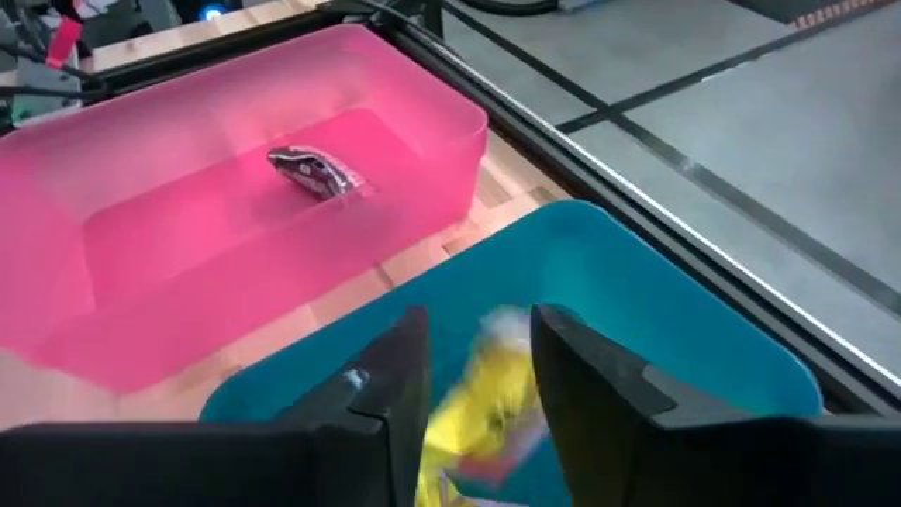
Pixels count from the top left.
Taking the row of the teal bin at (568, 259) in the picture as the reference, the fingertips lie below it.
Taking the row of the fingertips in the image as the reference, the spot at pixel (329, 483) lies below it.
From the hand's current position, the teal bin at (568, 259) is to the right.
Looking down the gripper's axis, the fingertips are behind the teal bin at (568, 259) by 5 inches.
